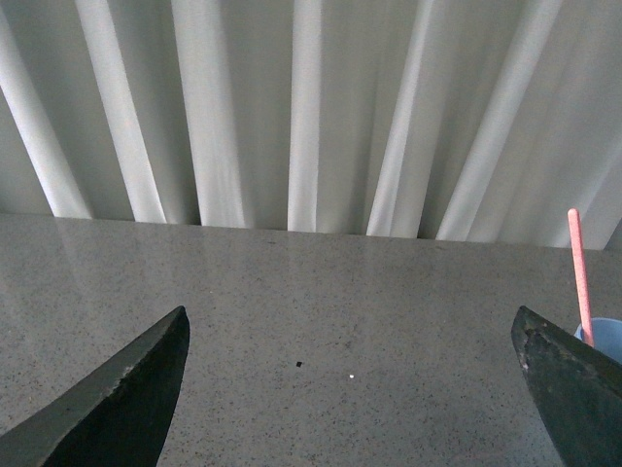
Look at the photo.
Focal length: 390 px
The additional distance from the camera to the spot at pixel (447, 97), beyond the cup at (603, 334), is 17 centimetres.
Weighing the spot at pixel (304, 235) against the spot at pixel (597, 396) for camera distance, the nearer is the spot at pixel (597, 396).
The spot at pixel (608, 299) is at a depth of 53 centimetres.
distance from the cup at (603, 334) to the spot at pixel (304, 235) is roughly 42 centimetres
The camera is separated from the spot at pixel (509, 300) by 53 centimetres.
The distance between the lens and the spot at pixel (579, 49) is 49 centimetres.
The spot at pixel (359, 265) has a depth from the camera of 59 centimetres.
